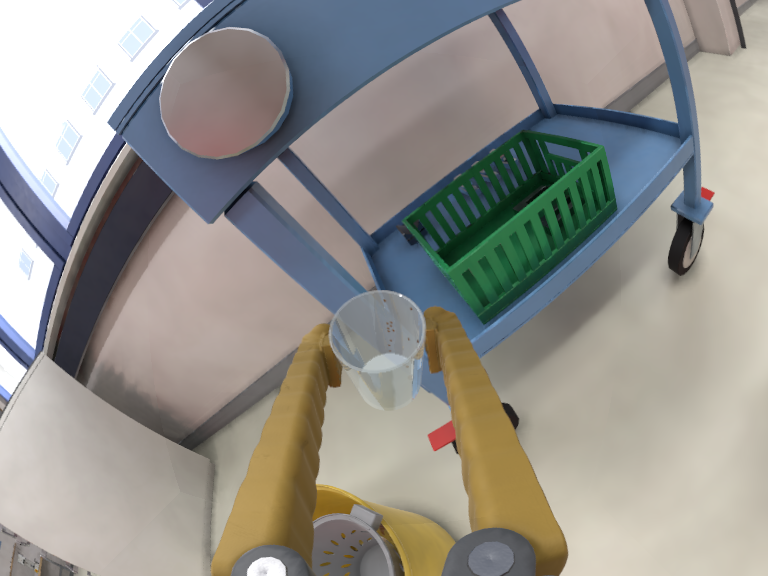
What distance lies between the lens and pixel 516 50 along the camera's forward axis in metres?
0.559

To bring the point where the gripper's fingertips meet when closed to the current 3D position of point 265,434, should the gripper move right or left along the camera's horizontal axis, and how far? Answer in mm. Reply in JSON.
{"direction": "left", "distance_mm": 44}

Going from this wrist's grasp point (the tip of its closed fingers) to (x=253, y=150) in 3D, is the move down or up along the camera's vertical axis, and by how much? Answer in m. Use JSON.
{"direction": "up", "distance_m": 0.146}

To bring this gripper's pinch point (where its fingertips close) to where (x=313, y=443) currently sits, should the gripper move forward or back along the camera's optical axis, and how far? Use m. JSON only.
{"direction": "back", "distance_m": 0.117}

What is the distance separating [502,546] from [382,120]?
979 mm

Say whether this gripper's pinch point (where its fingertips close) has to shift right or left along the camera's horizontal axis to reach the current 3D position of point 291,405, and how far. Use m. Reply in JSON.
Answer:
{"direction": "left", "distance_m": 0.039}

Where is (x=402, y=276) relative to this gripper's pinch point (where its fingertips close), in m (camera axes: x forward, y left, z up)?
(0.402, -0.041, 0.066)

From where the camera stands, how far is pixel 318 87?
7.27 inches

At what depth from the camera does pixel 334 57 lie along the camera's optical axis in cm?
17.5

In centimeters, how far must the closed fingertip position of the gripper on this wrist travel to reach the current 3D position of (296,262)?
10.5

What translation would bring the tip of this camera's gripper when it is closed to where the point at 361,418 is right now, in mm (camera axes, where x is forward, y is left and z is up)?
(656, 69, -368)

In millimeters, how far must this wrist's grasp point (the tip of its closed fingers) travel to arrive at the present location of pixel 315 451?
124

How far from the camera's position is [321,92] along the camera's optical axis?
187 mm

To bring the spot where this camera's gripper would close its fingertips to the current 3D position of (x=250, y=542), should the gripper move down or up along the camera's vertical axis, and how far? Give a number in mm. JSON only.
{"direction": "down", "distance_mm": 20}

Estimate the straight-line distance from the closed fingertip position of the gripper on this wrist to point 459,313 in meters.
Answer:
0.268

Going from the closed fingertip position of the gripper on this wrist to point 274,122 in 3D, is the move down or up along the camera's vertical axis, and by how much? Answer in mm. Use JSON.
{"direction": "up", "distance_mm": 145}

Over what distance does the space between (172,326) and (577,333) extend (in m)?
1.393

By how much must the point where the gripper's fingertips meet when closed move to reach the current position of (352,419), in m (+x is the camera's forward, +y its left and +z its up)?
(0.675, 0.100, -0.381)

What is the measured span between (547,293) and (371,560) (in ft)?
1.878

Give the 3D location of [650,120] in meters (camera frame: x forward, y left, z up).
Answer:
(0.384, -0.559, 0.351)
